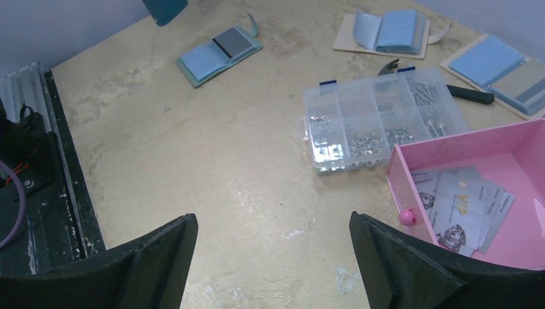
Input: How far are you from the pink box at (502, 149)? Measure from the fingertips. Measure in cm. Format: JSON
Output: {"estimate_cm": 35.9}
